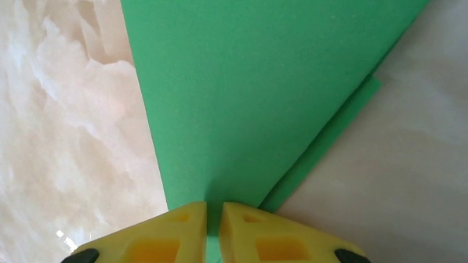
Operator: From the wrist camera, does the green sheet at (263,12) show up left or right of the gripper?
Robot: right
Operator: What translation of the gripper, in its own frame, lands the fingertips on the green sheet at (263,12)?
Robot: right by 1.0 cm, up by 5.9 cm, forward by 0.7 cm
